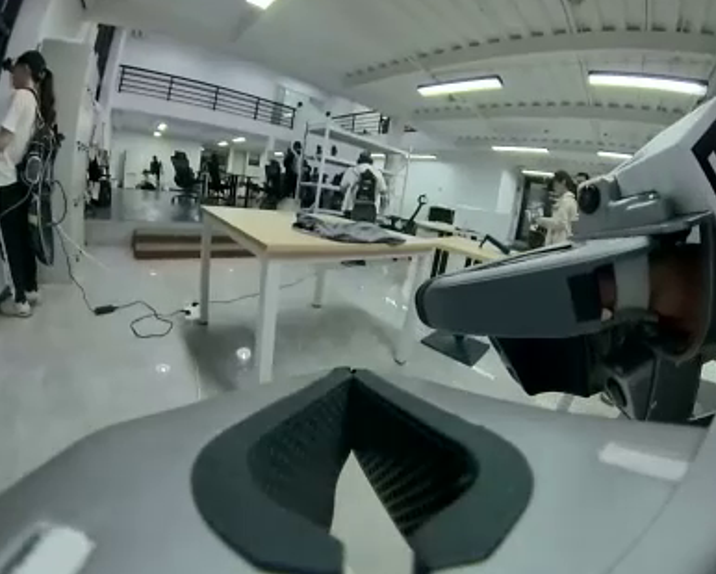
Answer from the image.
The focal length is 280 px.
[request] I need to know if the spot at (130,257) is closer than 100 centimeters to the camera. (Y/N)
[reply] N
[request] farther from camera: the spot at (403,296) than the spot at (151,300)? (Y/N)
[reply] Y
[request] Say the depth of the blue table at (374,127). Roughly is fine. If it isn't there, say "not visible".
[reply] not visible
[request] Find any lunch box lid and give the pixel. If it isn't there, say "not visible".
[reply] not visible
